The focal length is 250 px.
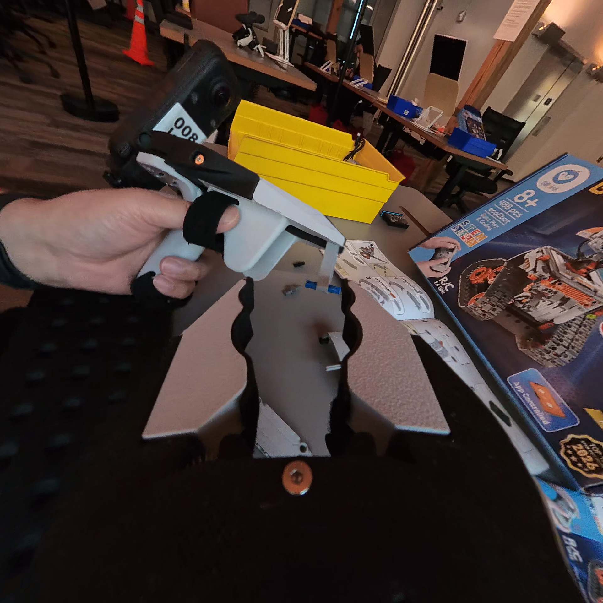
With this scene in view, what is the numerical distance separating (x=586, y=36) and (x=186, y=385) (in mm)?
7857

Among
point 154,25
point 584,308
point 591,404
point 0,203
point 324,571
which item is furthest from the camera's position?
point 154,25

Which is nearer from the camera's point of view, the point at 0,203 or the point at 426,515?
the point at 426,515

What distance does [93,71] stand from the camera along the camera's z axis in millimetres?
2812

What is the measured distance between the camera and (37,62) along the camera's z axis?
2.485 metres

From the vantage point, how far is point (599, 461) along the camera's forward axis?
0.203 metres

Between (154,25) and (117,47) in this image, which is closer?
(117,47)

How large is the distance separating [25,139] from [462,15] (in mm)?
7066

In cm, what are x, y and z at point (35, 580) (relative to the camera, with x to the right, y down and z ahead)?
(-4.4, 4.6, 4.2)

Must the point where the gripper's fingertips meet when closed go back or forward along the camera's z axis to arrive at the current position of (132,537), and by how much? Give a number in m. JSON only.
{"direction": "back", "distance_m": 0.110}

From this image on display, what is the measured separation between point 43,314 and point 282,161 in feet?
1.127

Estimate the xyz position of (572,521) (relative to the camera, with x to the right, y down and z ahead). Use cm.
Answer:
(22.6, 18.4, 21.2)

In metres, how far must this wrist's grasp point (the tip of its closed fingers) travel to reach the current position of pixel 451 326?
0.294

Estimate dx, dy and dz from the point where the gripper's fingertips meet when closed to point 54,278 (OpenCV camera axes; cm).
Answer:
(-16.3, -0.2, 1.6)

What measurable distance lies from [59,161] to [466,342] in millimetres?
2269

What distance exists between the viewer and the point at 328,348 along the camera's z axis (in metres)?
0.269

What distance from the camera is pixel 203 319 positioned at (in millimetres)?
101

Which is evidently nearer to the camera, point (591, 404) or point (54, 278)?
point (54, 278)

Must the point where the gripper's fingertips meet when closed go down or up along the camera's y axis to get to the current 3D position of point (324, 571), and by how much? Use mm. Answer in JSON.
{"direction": "down", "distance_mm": 55}

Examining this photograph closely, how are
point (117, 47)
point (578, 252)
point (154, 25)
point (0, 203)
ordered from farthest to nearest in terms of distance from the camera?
point (154, 25), point (117, 47), point (578, 252), point (0, 203)

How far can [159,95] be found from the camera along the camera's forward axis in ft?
0.599

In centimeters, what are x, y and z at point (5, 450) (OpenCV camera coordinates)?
(-15.6, 7.9, 13.3)

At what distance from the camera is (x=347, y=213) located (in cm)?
48.8

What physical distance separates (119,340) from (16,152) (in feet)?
7.199

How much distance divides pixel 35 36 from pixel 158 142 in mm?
4793

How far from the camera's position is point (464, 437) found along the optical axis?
0.199 ft

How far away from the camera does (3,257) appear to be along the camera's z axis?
159mm
